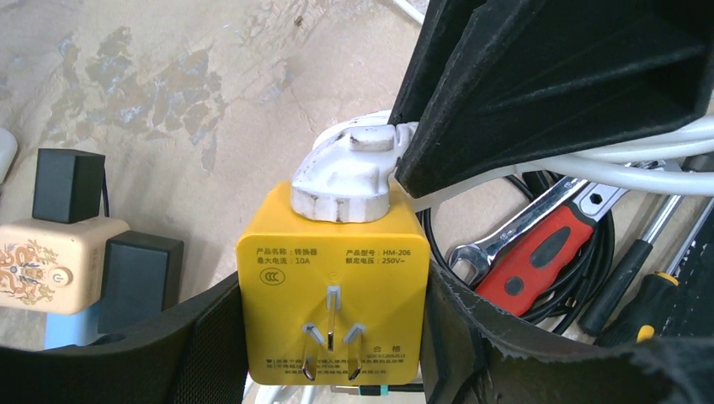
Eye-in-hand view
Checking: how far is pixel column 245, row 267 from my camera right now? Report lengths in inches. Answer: 4.3 in.
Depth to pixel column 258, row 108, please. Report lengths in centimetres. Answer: 32.1 cm.
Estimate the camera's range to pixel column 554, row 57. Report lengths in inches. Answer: 3.5 in.
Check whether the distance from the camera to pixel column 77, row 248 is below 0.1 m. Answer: No.
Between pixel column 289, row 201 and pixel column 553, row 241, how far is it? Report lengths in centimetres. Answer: 21.5 cm.
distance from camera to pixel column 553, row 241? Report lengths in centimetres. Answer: 26.4 cm.
